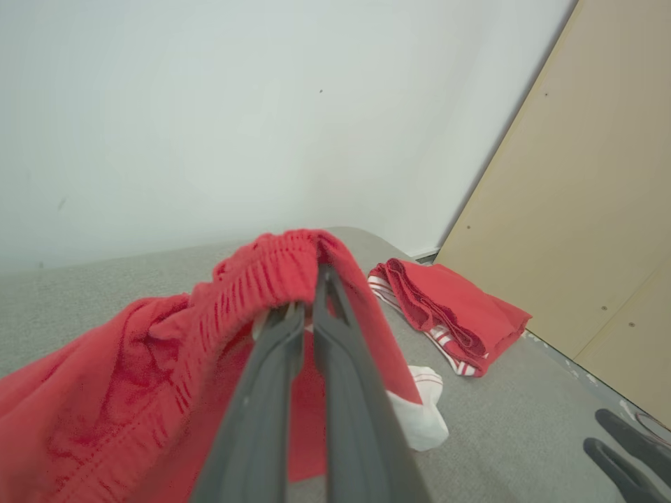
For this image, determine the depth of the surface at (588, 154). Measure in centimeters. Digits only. 111.8
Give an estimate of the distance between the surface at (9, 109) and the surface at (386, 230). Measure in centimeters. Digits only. 88.8
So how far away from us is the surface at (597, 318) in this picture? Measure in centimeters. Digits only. 117.8
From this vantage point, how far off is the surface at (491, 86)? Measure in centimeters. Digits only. 104.9
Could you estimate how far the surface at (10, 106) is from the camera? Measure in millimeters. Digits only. 332
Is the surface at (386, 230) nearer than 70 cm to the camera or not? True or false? false
